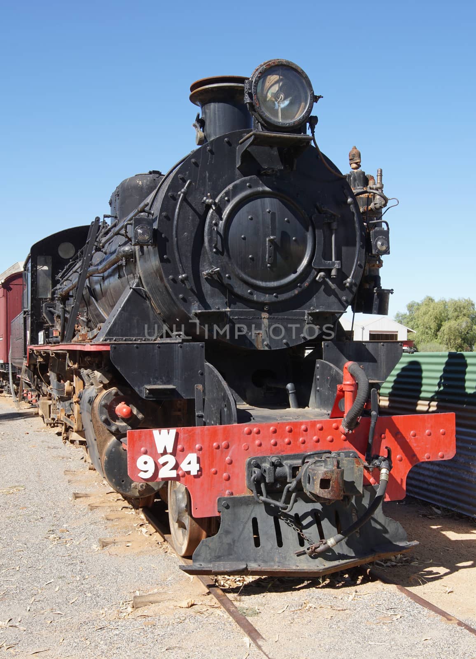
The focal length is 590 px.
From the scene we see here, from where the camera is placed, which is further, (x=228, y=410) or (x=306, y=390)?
(x=306, y=390)

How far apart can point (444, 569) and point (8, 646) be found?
2954 millimetres

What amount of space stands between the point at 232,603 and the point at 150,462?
972 millimetres

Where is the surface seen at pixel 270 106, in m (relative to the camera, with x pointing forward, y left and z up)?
(4.48, -0.24, 1.68)

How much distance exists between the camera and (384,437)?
4.18 m

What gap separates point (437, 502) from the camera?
5.98 metres

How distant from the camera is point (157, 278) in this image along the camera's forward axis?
449cm

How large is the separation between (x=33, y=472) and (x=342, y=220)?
17.1 feet

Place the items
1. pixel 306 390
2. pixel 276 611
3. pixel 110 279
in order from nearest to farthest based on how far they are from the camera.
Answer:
pixel 276 611 → pixel 306 390 → pixel 110 279

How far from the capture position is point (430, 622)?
11.0 feet

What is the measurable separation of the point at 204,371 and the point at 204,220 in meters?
1.15

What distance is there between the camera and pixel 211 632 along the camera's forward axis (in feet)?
10.7

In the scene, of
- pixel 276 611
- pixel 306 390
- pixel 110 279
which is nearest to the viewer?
pixel 276 611

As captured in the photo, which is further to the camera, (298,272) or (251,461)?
(298,272)

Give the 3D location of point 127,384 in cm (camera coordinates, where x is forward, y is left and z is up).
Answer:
(477, 88, -44)

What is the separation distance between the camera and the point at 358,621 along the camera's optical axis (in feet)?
11.1

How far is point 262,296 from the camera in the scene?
462cm

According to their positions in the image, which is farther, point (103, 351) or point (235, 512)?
point (103, 351)

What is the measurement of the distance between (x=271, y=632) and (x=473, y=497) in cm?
309

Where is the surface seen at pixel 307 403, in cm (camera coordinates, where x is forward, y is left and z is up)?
(498, -58, -62)

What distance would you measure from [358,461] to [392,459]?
1.42 ft

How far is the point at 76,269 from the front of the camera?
356 inches

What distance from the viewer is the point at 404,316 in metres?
67.2
